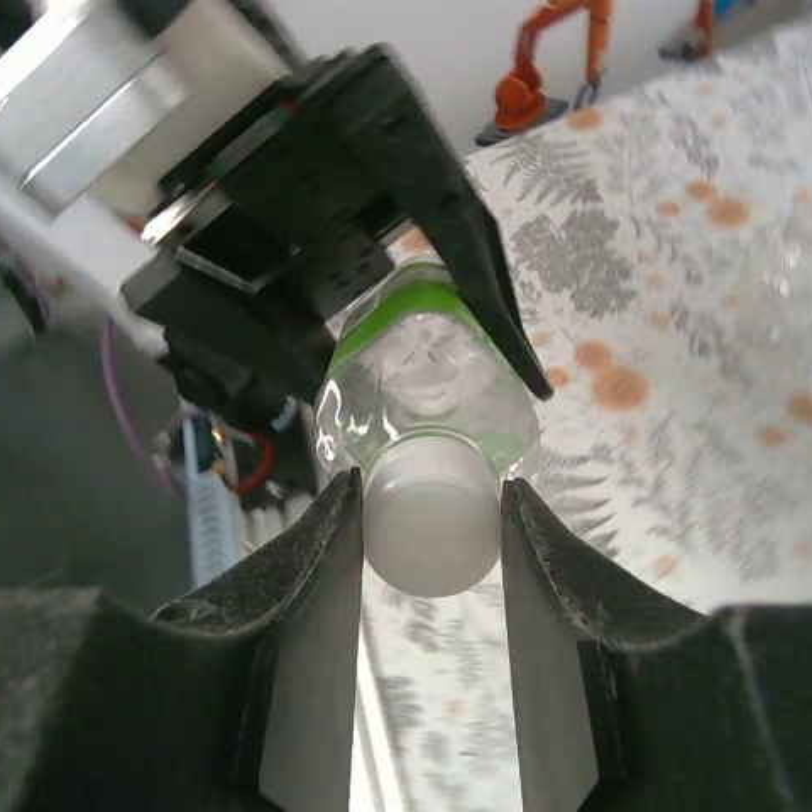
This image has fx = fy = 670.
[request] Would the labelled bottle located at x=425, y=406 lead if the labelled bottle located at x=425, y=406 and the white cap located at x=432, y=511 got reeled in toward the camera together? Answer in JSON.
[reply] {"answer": "no"}
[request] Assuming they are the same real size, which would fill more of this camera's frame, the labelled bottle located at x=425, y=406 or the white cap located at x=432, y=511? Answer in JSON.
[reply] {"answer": "the white cap"}
